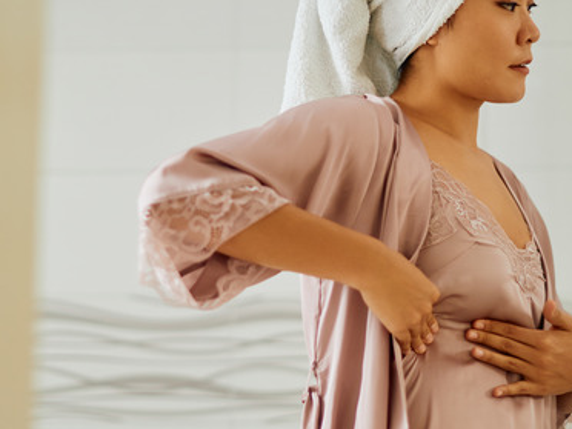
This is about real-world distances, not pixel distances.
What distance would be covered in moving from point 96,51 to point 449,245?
1382 mm

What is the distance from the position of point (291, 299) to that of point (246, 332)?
121 millimetres

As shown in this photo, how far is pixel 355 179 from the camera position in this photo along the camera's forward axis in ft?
3.38

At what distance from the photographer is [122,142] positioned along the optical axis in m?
2.22

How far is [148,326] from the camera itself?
7.09 feet

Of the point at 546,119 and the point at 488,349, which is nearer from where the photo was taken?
the point at 488,349

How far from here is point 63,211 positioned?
222 centimetres

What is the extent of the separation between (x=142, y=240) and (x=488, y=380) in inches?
15.8

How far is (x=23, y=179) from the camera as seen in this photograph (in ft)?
1.19

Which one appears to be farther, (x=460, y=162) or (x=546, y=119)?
(x=546, y=119)

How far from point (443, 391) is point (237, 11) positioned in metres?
1.37

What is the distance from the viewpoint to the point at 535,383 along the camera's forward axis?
1.07 metres

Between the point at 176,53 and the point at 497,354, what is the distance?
136 centimetres

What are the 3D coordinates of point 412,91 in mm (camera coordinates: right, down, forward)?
(158, -153, 1217)

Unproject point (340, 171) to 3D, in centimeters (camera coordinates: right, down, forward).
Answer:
(6, -4, 102)

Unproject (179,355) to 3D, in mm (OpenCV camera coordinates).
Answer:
(-232, 307, 2146)

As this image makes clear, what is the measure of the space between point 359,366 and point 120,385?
1.21 m

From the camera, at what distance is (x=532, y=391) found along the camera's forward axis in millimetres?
1069

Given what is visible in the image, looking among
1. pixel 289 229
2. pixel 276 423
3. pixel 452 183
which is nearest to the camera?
pixel 289 229

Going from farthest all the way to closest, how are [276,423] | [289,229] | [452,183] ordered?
[276,423] → [452,183] → [289,229]

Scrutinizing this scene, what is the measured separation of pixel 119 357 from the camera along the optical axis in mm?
2156

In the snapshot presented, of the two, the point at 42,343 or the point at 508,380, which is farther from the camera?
the point at 42,343

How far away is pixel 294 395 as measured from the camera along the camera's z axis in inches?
83.3
